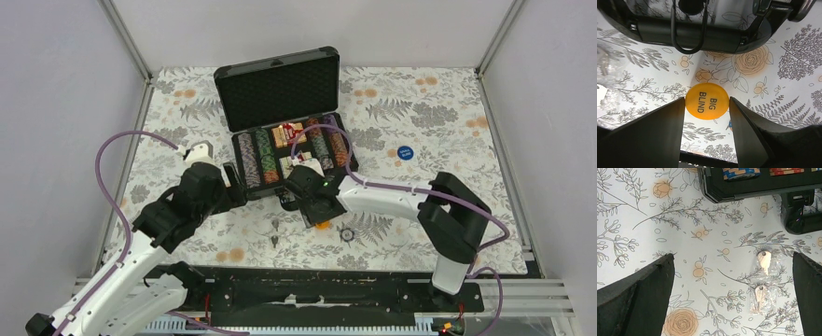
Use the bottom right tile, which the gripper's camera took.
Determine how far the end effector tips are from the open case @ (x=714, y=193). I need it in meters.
0.11
